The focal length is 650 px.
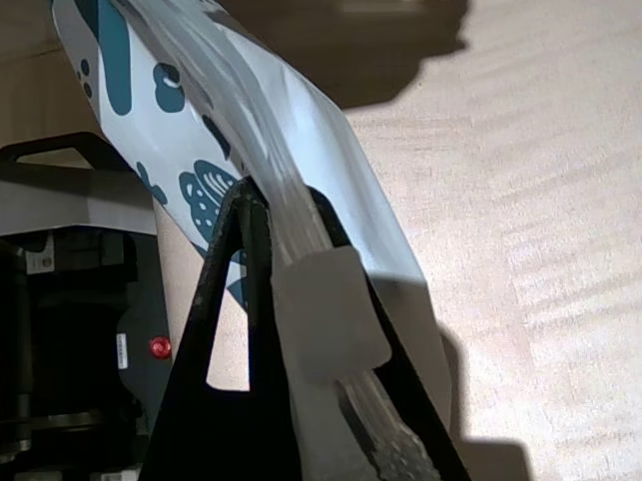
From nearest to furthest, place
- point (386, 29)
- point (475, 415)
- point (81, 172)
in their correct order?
point (475, 415)
point (386, 29)
point (81, 172)

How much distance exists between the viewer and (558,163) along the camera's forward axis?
0.24 m

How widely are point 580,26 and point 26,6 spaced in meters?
1.14

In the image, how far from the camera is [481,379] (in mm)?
231

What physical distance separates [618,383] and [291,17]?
0.581 feet

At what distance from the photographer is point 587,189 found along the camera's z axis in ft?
0.79

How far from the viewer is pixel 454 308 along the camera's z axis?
23.6 cm

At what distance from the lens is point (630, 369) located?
229 millimetres

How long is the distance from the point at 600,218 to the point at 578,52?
6.2 cm

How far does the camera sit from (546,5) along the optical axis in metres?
0.26

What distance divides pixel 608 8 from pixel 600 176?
6.4 centimetres

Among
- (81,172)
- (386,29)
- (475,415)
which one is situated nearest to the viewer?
(475,415)

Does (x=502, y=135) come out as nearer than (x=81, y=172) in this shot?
Yes

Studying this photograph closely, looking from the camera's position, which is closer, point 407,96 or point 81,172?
point 407,96

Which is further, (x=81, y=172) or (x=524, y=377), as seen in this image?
(x=81, y=172)

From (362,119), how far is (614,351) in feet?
0.38

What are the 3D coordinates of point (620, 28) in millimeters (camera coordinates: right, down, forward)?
(108, -78, 252)

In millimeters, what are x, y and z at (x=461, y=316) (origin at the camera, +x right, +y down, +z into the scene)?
(47, 26, 235)

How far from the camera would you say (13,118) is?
1072 millimetres

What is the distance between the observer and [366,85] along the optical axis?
0.25m

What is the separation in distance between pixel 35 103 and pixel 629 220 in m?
1.06

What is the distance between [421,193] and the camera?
24.5 centimetres

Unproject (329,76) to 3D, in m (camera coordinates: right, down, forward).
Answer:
(0.003, -0.065, 0.255)
